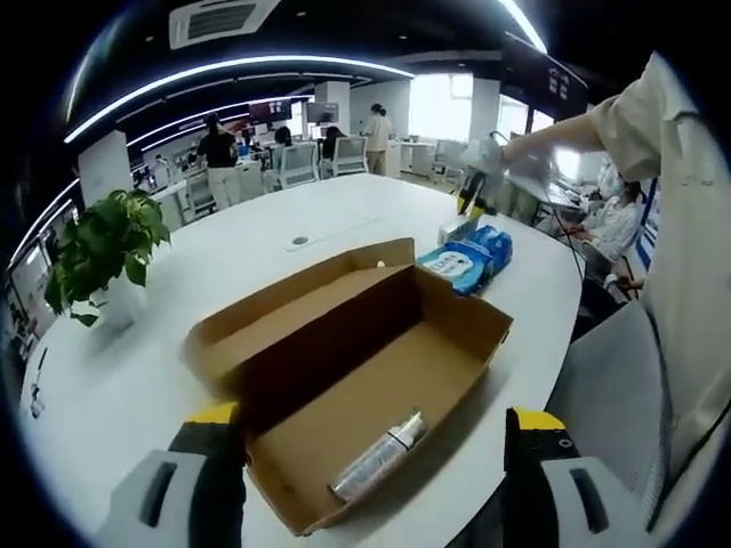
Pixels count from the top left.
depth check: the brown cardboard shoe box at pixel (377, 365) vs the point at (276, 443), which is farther The brown cardboard shoe box at pixel (377, 365)
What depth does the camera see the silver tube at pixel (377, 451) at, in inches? About 7.5in
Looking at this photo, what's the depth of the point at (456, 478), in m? About 0.188m
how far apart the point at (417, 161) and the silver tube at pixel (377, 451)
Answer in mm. About 4947mm
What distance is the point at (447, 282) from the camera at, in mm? About 294mm
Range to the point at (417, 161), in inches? About 163.9in
